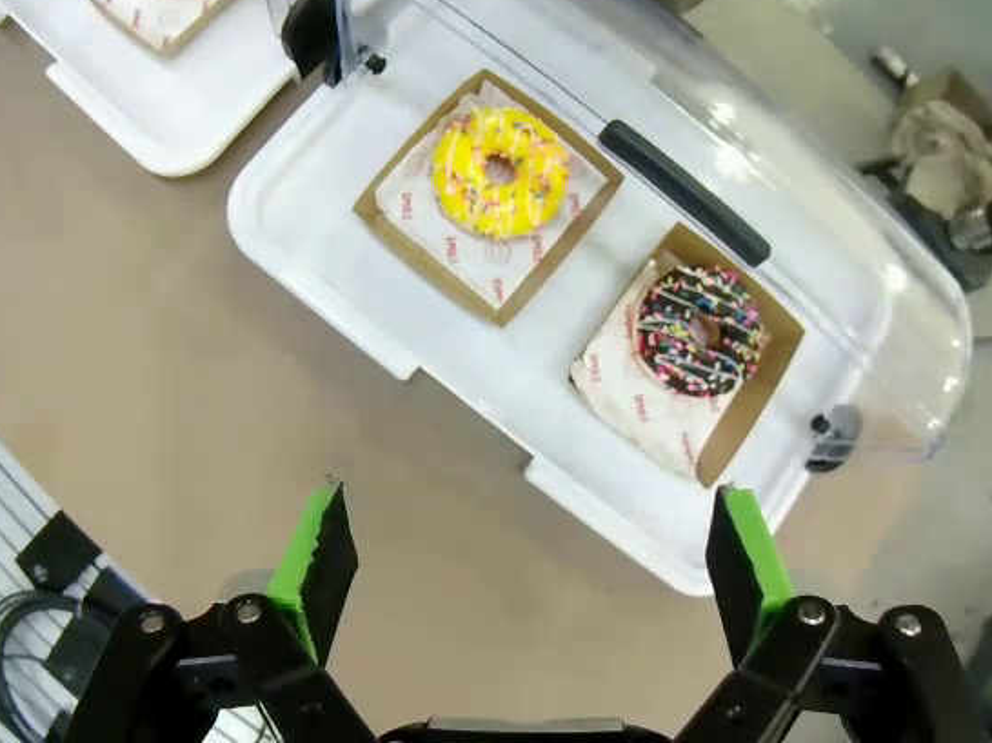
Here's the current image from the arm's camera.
depth at the yellow donut at 502,162	17.9 inches.
the yellow donut at 502,162 width, estimated	3.6 inches.
the dark sprinkled donut at 700,324 depth (from camera)	17.7 inches.
distance from the yellow donut at 502,162 to the dark sprinkled donut at 700,324	7.1 inches.
